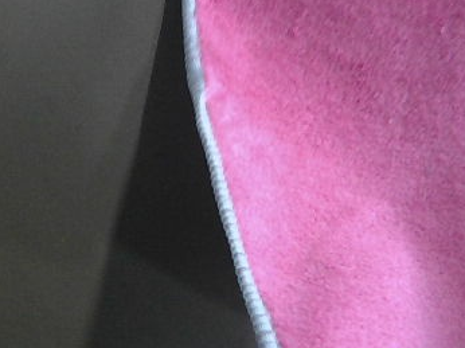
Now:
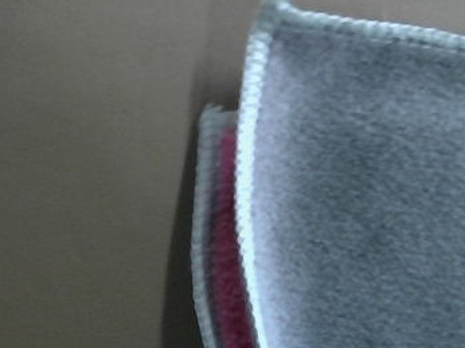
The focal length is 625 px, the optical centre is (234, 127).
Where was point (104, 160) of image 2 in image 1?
[89, 30]
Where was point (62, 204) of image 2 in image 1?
[61, 63]
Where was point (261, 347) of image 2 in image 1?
[211, 156]
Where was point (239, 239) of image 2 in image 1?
[191, 82]
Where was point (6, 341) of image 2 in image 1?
[29, 160]
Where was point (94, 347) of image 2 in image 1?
[93, 161]
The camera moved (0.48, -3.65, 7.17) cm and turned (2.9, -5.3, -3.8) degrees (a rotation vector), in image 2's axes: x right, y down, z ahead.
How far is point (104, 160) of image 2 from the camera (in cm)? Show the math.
Match in image 1: (89, 30)
Lens distortion: small
With the camera's turn undone = (89, 30) rotated by (-2.9, 5.3, 3.8) degrees = (155, 56)
Parallax in y = 56 - 160 = -104 px
Pixels from centre = 56 - 127 = -71 px
Depth = (focal length · move down - pixels from centre · move ahead) / parallax = (625 · (-3.65) - (-71) · 7.17) / (-104) = (-2281.25 - (-509.07)) / (-104) = -1772.18 / (-104) = 17.0 cm
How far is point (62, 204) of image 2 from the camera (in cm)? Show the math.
Match in image 1: (61, 63)
Lens distortion: small
With the camera's turn undone = (61, 63) rotated by (-2.9, 5.3, 3.8) degrees = (126, 87)
Parallax in y = 87 - 204 = -117 px
Pixels from centre = 87 - 127 = -40 px
Depth = (focal length · move down - pixels from centre · move ahead) / parallax = (625 · (-3.65) - (-40) · 7.17) / (-117) = (-2281.25 - (-286.8)) / (-117) = -1994.45 / (-117) = 17.0 cm
